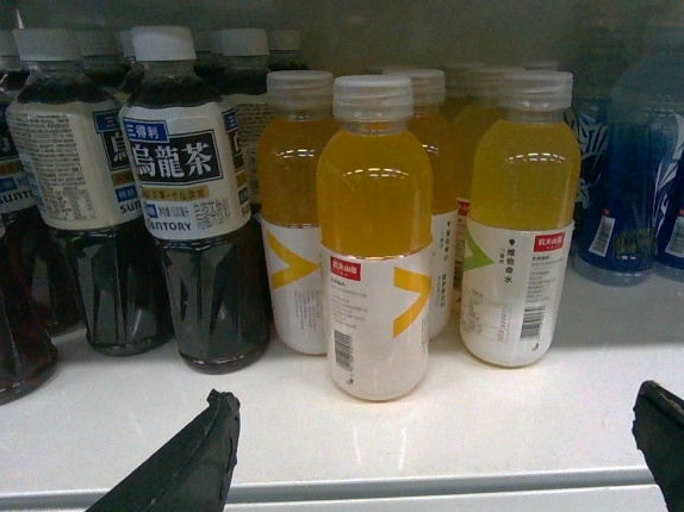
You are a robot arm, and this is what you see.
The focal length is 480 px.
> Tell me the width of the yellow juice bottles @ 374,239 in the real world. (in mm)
60 millimeters
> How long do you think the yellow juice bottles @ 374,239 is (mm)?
181 millimeters
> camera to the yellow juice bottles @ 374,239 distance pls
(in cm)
24.4 centimeters
